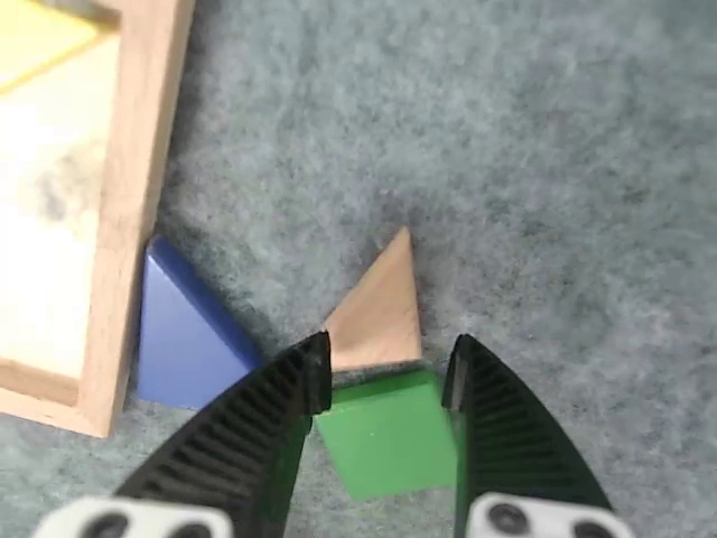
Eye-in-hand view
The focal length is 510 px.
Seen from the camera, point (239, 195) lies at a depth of 12.0 centimeters.
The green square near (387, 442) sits 14.0 centimeters from the camera.
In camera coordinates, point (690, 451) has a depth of 14.8 centimeters.
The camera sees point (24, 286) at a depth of 13.0 centimeters.
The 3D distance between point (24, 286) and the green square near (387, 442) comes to 10.3 centimeters.
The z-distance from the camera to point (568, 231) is 12.0 centimeters.
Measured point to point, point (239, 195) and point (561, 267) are 8.0 centimeters apart.
